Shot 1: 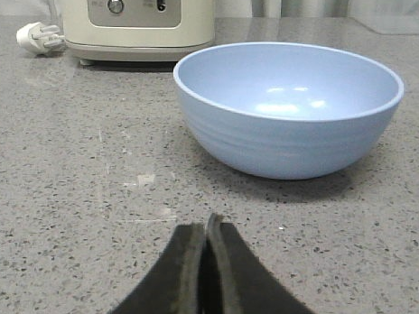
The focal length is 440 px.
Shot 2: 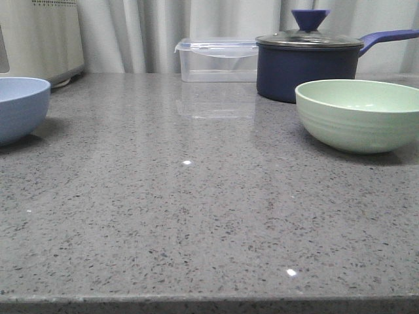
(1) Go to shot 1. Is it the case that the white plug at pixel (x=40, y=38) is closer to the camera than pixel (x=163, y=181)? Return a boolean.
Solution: False
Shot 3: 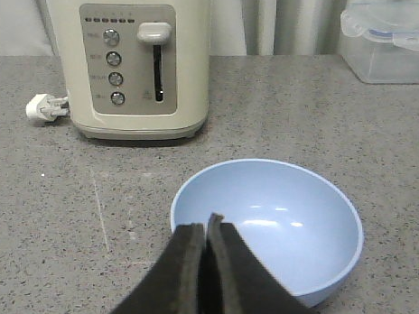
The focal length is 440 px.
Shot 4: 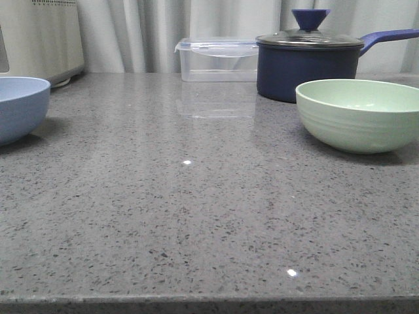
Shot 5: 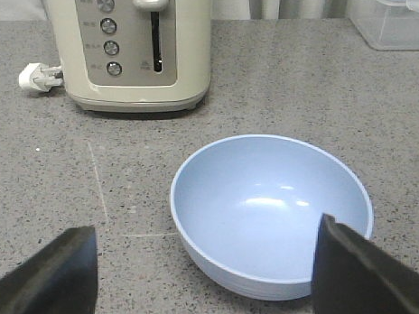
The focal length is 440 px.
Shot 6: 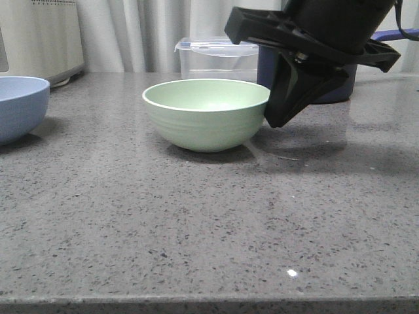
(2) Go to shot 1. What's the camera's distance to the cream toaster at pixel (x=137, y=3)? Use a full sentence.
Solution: In camera coordinates, the cream toaster at pixel (x=137, y=3) has a depth of 39.3 centimetres.
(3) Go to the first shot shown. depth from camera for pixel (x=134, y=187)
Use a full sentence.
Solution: Pixel (x=134, y=187) is at a depth of 25.7 centimetres.
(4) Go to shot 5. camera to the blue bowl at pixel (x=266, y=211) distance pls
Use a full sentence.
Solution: Measured from the camera, the blue bowl at pixel (x=266, y=211) is 35.3 centimetres away.
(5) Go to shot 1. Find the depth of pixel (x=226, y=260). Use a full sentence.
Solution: The distance between the lens and pixel (x=226, y=260) is 9.6 centimetres.
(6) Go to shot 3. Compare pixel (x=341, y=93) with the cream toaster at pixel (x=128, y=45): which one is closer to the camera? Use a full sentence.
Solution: Weighing pixel (x=341, y=93) against the cream toaster at pixel (x=128, y=45) for camera distance, the nearer is the cream toaster at pixel (x=128, y=45).
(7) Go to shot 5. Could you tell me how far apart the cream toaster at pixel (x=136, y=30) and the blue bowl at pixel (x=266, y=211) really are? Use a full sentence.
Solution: The distance from the cream toaster at pixel (x=136, y=30) to the blue bowl at pixel (x=266, y=211) is 19.1 centimetres.
